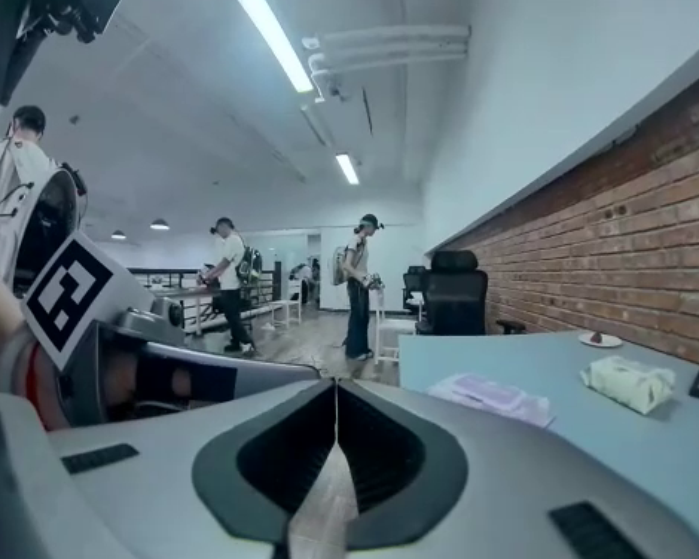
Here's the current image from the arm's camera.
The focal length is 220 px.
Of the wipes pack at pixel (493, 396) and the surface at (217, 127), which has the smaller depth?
It looks like the wipes pack at pixel (493, 396) is nearer.
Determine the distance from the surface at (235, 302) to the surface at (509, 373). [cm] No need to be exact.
Estimated: 258 cm.
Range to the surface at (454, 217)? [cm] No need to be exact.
The camera is 225 cm from the surface at (454, 217).
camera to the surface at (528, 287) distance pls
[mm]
About 1137 mm.
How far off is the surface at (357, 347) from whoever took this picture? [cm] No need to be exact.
Estimated at 247 cm.
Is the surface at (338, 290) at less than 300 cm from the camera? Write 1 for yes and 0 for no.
0
